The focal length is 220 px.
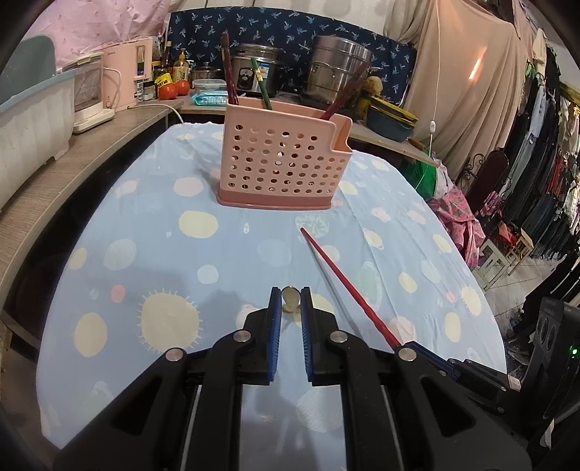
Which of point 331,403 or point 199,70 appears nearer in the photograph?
point 331,403

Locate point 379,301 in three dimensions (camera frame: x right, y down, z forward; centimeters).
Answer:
(11.0, 8.2, 25.3)

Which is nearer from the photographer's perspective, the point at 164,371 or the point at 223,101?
the point at 164,371

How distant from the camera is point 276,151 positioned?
26.8cm

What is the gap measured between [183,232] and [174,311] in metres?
0.11

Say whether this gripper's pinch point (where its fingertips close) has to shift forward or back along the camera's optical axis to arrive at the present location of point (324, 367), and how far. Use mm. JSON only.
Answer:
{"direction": "back", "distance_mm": 63}

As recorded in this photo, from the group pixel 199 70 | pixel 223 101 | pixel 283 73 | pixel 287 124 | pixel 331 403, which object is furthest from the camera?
pixel 283 73

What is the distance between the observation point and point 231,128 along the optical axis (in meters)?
0.24

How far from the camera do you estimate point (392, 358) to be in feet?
0.21

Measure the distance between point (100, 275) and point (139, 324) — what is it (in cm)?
8.4

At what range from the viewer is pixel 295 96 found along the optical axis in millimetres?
1042

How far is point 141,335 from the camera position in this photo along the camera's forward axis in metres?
0.16

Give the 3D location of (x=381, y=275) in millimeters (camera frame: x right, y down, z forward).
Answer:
(124, 55, 285)

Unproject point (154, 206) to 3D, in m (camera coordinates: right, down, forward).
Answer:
(-0.193, -0.040, 0.273)

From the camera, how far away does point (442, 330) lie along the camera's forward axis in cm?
23.5

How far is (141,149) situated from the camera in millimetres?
435

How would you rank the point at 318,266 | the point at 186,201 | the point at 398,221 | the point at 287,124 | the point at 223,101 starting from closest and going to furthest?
the point at 287,124
the point at 318,266
the point at 186,201
the point at 398,221
the point at 223,101

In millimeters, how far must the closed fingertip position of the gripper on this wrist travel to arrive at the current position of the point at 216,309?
108

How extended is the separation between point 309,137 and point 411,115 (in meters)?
0.87

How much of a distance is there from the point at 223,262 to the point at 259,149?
0.470ft

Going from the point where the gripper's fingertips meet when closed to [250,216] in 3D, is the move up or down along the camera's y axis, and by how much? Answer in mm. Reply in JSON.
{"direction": "up", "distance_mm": 60}

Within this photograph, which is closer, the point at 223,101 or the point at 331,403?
the point at 331,403

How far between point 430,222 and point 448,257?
10.7 centimetres

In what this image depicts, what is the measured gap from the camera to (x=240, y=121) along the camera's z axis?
0.759 ft

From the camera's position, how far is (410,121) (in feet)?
2.48

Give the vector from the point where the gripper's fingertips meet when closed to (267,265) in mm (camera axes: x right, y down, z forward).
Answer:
(-26, 0, 126)

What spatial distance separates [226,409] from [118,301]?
0.666 ft
